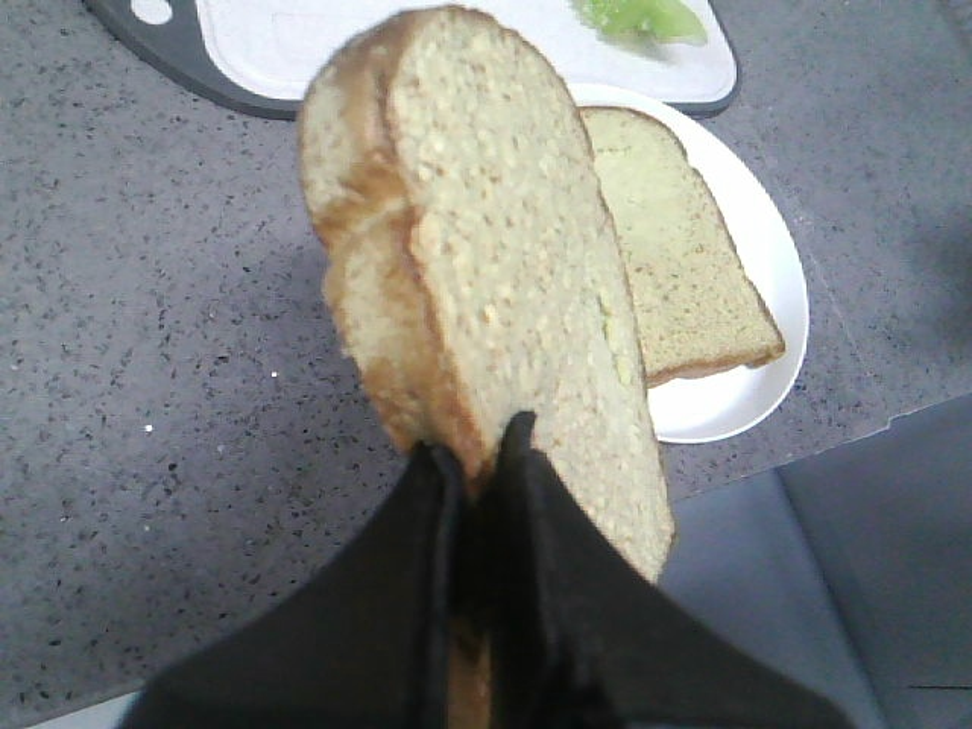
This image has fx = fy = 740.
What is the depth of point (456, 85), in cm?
12.2
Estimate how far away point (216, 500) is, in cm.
25.0
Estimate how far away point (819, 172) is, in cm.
45.0
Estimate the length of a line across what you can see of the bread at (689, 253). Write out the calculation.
Actual span: about 12.8 cm
Endpoints: (656, 120), (718, 371)
Span in the image = sqrt((718 - 656)^2 + (371 - 120)^2) = 259 px
